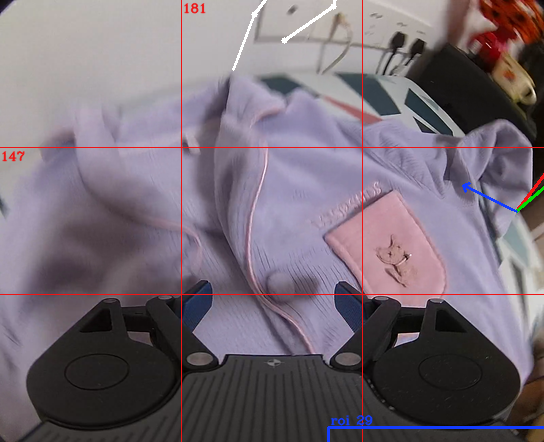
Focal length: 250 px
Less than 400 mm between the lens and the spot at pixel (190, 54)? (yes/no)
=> yes
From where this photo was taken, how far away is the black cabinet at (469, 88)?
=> Looks like 357 mm.
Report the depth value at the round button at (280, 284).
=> It's about 174 mm away.
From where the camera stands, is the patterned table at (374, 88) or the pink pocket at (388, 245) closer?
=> Pretty sure it's the pink pocket.
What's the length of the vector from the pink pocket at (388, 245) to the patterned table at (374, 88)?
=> It's about 319 mm.
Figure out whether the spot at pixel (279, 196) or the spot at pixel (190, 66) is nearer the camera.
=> The spot at pixel (279, 196) is the nearer one.
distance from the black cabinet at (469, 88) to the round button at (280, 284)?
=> roughly 559 mm
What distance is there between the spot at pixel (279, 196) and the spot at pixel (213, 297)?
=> Around 97 mm, point to point.
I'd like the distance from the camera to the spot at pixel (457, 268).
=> The camera is 214 mm from the spot at pixel (457, 268).
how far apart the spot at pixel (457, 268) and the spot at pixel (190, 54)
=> It's about 388 mm.
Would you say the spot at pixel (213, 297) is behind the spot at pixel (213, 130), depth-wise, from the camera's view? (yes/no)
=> no
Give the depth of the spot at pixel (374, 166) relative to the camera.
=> I'd say 244 mm.
